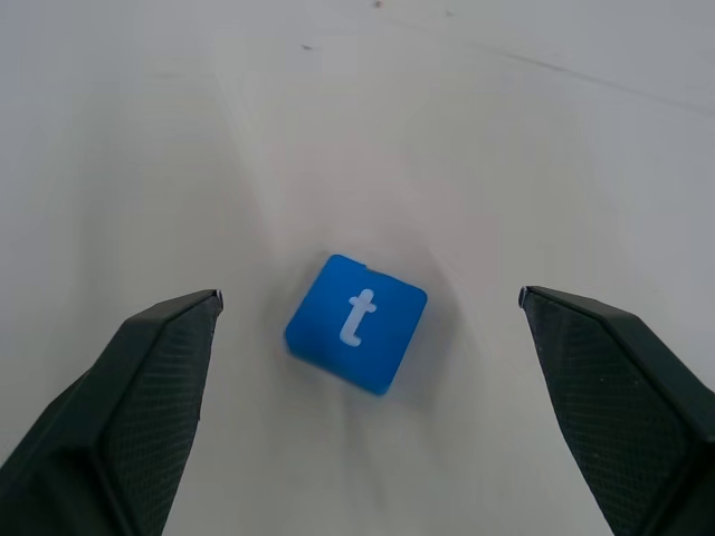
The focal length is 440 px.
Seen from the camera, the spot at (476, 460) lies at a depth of 0.11 metres.
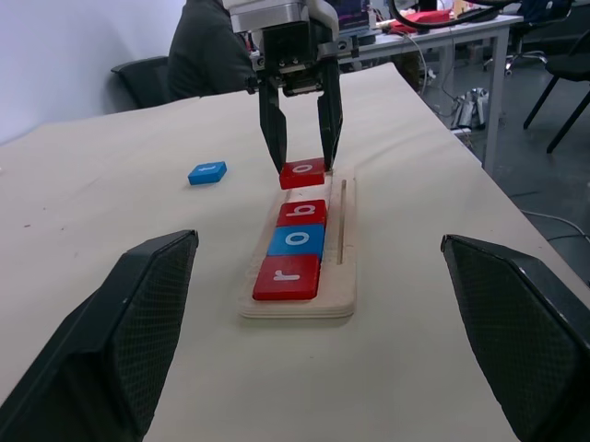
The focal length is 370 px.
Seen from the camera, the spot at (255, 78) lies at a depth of 0.27 metres.
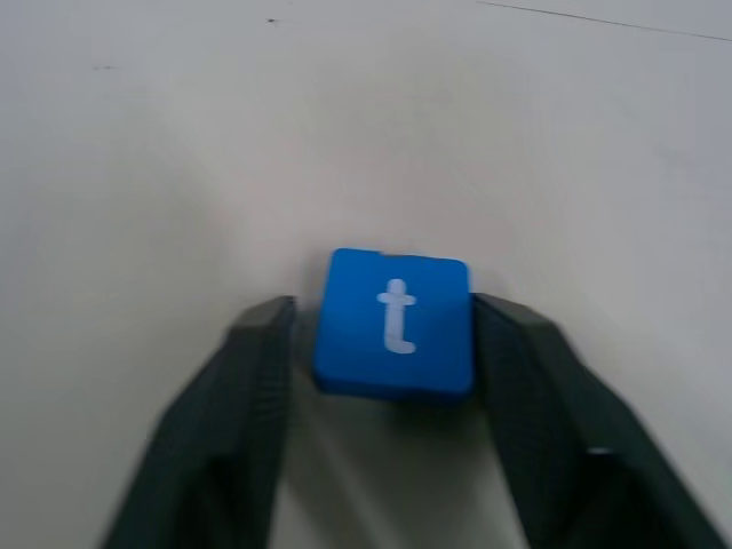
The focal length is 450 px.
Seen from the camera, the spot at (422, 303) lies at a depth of 0.10 metres.
